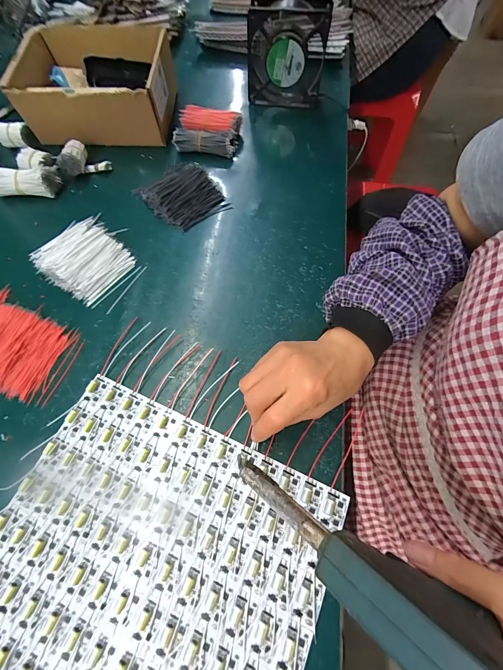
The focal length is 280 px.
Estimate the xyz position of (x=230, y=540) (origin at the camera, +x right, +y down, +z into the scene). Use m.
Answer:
(-0.020, 0.183, 0.252)

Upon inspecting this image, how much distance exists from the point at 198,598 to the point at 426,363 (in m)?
0.320

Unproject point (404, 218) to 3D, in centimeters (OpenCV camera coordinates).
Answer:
(16.9, -12.9, 32.1)

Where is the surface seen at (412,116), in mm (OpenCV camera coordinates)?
(574, -783, 1042)

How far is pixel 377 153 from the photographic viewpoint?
1172 millimetres

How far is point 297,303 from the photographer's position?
351 millimetres

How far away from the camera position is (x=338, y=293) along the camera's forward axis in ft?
0.985

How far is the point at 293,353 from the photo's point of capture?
0.817 feet

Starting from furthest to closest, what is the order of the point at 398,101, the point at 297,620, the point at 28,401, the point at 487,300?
the point at 398,101, the point at 28,401, the point at 297,620, the point at 487,300

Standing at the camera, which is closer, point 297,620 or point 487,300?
point 487,300

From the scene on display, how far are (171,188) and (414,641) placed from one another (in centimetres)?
48.0

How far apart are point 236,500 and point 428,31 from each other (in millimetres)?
1165

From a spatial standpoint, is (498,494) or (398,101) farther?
(398,101)

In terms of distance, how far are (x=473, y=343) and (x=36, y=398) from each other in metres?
0.411

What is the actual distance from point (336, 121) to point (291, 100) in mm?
90

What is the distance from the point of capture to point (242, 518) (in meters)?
0.258

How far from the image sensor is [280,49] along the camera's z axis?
0.432 meters

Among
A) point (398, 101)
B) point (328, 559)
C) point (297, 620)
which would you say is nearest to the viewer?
point (328, 559)

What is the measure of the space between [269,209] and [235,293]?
0.487 ft

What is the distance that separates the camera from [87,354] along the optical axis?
12.87 inches

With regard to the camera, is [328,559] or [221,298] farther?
[221,298]

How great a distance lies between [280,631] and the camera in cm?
23.0

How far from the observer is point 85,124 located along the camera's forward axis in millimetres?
424
